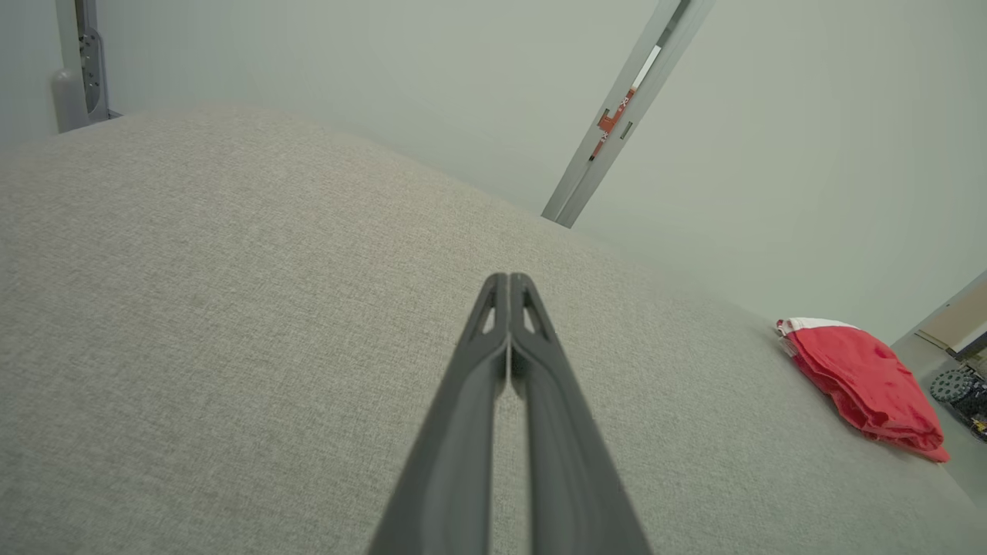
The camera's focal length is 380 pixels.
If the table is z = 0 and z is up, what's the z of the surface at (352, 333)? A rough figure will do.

about 0 millimetres

